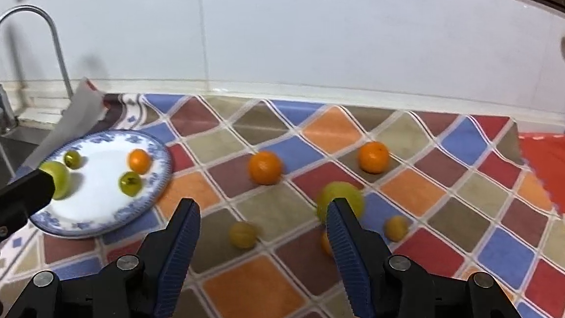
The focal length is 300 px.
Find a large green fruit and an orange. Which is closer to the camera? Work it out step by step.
Large green fruit: at (336, 189), depth ~ 28.9 cm
Orange: at (265, 167), depth ~ 34.8 cm
Compare the depths: 28.9 < 34.8
Answer: large green fruit
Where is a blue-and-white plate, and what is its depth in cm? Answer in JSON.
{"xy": [94, 207], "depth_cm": 31.9}
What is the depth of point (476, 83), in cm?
40.5
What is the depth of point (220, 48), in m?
0.457
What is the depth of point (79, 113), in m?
0.446
